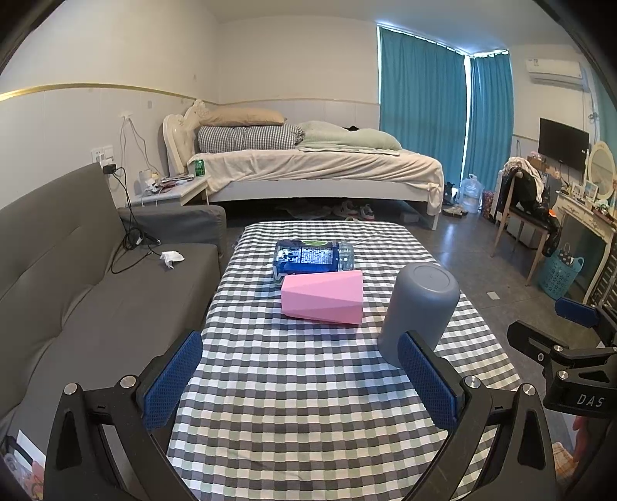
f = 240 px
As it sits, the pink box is 63 mm tall.
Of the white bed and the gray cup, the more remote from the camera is the white bed.
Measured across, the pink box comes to 58 mm.
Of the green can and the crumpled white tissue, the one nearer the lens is the crumpled white tissue.
